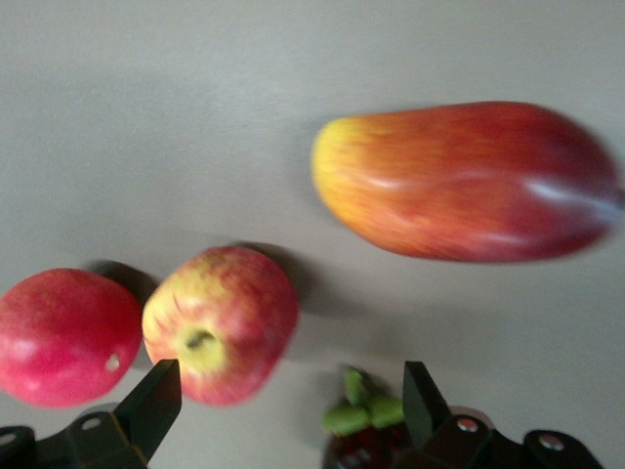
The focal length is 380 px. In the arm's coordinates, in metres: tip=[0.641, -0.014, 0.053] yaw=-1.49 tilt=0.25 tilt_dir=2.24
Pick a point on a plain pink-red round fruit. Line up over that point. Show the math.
Plain pink-red round fruit: pixel (66, 336)
Going straight down, the gripper lands at: (318, 323)
Error right in the image ≈ -0.117 m
Error up in the image ≈ 0.010 m, after correcting for the viewing angle (in raw pixels, the point is below the landing spot)
Image right, in the arm's axes = (cos(yaw), sin(yaw)) = (cos(-1.49), sin(-1.49)) = (0.081, -0.997)
Image up, in the arm's axes = (-sin(yaw), cos(yaw)) = (0.997, 0.081)
Move = error right × image right + error up × image up = -0.117 × (0.081, -0.997) + 0.010 × (0.997, 0.081) = (0.000, 0.117) m
New position = tip + move = (0.641, -0.014) + (0.000, 0.117) = (0.641, 0.103) m
Length of the move = √(0.000² + 0.117²) = 0.117 m
Already lined up (within 0.02 m)? 0.117 ≥ 0.02, so no
